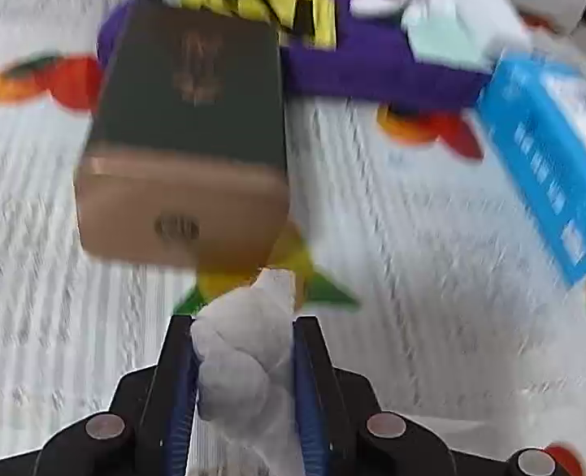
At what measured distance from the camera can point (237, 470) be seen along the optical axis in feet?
0.580

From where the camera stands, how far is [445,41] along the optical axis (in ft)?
1.171

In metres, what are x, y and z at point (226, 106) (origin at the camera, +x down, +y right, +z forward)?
(-0.053, -0.026, 0.194)

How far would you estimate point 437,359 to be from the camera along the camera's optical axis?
0.229 metres

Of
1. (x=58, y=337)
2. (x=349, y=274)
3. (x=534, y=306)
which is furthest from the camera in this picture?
(x=534, y=306)

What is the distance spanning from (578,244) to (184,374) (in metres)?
0.262

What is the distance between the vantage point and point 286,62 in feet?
0.914

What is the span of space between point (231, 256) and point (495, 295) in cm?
15.0

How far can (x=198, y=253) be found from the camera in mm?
207

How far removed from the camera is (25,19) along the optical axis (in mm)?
286

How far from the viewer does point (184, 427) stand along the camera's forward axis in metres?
0.091

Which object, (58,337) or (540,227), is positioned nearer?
(58,337)

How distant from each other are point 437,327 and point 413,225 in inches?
2.45

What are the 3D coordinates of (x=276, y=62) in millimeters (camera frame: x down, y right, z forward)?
(-81, -7, 222)

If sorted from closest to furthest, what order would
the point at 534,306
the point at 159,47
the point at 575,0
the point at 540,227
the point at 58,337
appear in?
the point at 58,337
the point at 159,47
the point at 534,306
the point at 540,227
the point at 575,0

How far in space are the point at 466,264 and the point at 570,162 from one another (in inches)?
3.68

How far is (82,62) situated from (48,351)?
0.184 m

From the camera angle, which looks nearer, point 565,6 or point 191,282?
point 191,282

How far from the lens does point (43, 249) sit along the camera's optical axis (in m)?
0.203

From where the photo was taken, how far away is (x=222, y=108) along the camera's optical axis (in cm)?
19.3

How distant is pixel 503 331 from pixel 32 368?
227 mm

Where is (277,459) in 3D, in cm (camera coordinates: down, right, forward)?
(5.7, -0.3, 12.1)
